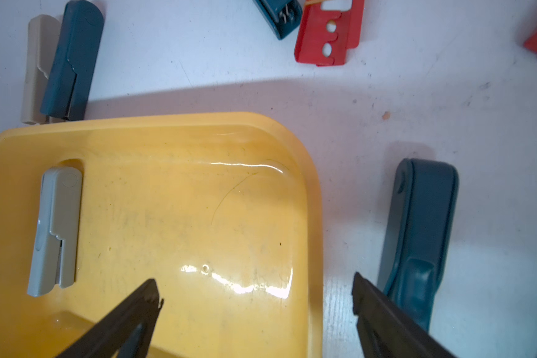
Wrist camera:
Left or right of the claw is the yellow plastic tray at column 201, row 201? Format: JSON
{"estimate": "left"}
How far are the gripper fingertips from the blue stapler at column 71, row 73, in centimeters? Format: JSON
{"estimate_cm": 33.3}
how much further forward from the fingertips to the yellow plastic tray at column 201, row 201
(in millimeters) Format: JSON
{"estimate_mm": 117}
